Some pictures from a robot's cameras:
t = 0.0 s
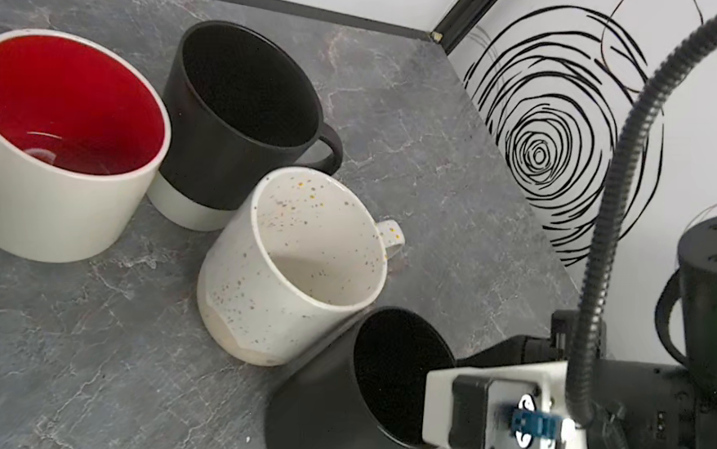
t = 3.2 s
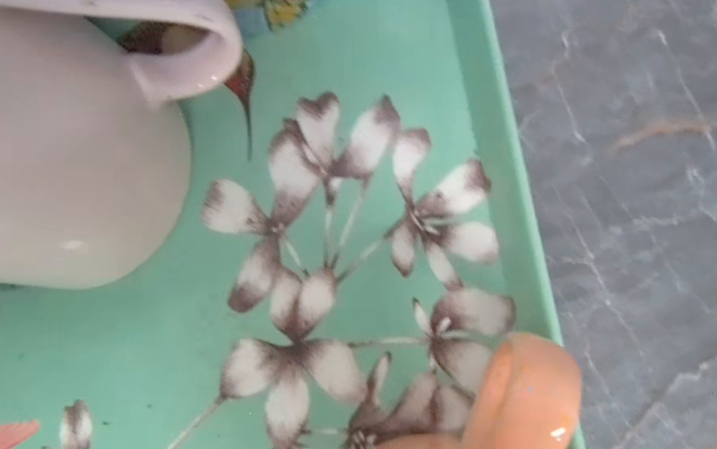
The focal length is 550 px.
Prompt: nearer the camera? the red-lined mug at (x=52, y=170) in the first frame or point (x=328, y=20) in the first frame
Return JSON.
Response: {"result": "red-lined mug at (x=52, y=170) in the first frame"}

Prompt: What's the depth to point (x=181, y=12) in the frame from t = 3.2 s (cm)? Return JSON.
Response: {"result_cm": 15.6}

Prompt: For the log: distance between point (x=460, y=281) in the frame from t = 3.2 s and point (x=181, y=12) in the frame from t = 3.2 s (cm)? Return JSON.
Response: {"result_cm": 10.9}

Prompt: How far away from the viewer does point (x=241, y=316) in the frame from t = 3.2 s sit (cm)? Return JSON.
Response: {"result_cm": 19.1}

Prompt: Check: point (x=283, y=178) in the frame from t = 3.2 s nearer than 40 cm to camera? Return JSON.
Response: {"result": true}

